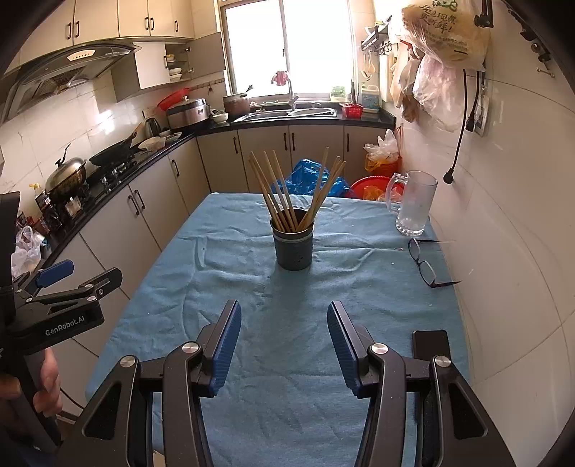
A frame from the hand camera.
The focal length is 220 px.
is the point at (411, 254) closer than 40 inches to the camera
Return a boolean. true
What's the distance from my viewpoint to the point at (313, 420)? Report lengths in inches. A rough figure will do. 9 inches
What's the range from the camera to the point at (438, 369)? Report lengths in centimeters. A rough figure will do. 6 centimeters
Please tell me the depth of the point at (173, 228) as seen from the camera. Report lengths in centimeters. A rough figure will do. 137 centimeters
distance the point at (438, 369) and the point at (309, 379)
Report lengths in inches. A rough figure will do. 11 inches
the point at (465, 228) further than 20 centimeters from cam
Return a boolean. true
